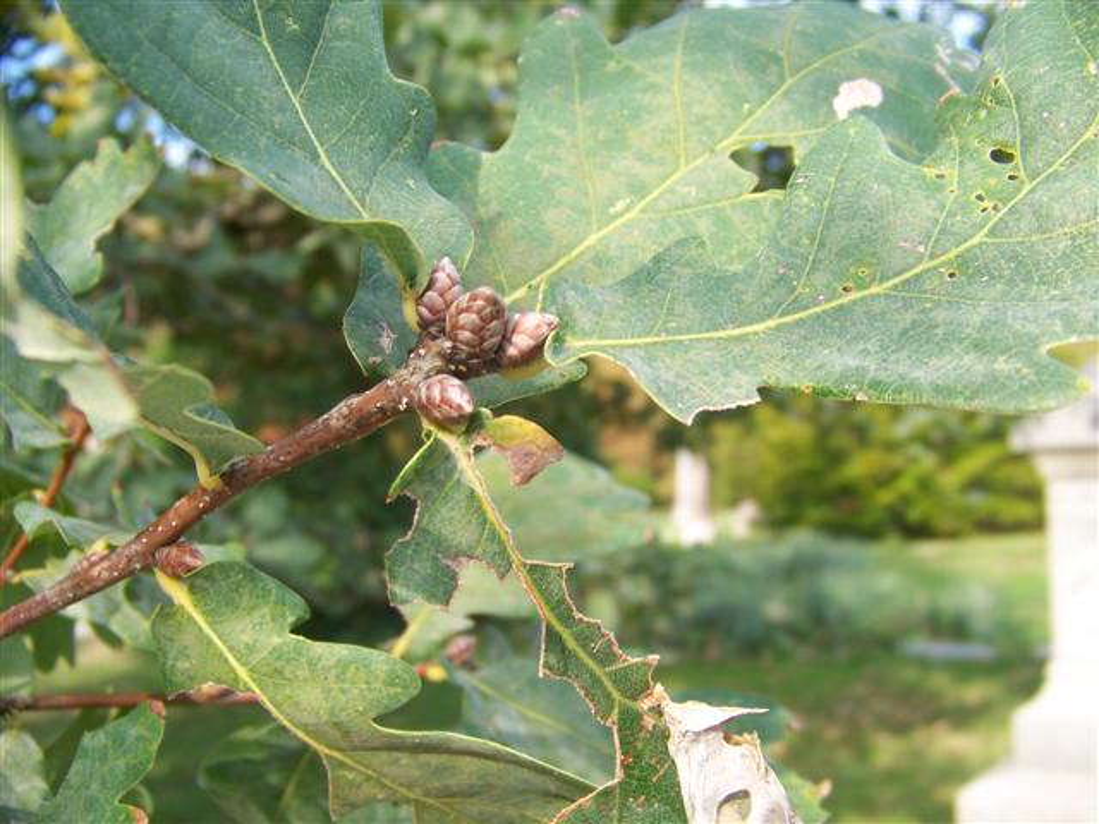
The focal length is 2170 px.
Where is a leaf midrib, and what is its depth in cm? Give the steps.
Pixel: (852, 296)
Edges: (564, 342), (1094, 126)
Size in the image = √((1094 - 564)² + (342 - 126)²) = 572 px
Real size ≈ 5.9 cm
Depth = focal length × real size / size in the image = 2170 × 5.9 / 572 = 22.4 cm
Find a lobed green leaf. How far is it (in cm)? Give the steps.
Pixel: (90, 210)
Edges: (50, 266), (141, 139)
Size in the image = √((141 - 50)² + (266 - 139)²) = 156 px
Real size ≈ 2.2 cm
Depth = focal length × real size / size in the image = 2170 × 2.2 / 156 = 30.6 cm
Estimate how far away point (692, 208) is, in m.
0.251
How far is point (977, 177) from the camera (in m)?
0.224
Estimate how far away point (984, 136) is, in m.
0.227
